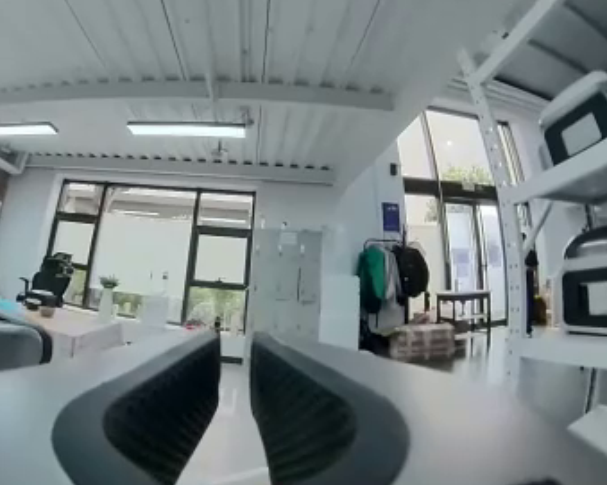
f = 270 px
Operator: What's farther from the viewpoint: point (387,228) or point (67,127)?
Robot: point (387,228)
Operator: What's farther from the viewpoint: point (222,145) or point (289,31)?
Robot: point (222,145)
Operator: What's farther from the viewpoint: point (282,244) or point (31,54)?
Robot: point (282,244)
